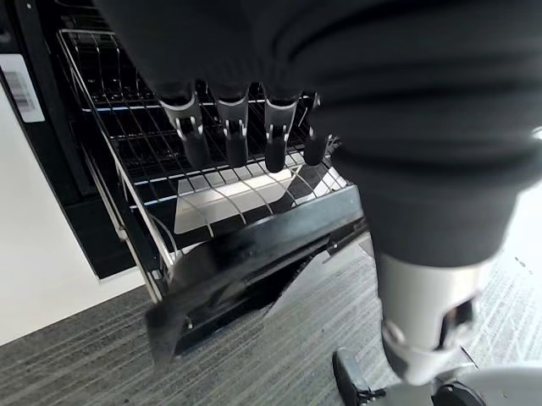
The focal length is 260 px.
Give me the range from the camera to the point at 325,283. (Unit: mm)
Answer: I'd estimate 838 millimetres.
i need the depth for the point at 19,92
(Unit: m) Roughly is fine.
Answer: The camera is 0.20 metres from the point at 19,92.
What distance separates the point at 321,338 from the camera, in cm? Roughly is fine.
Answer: Its depth is about 73 centimetres.
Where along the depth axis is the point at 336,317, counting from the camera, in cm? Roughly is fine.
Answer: About 79 centimetres.
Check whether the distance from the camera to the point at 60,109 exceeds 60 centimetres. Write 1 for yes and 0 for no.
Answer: 0
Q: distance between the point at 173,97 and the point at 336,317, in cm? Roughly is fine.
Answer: 79 centimetres
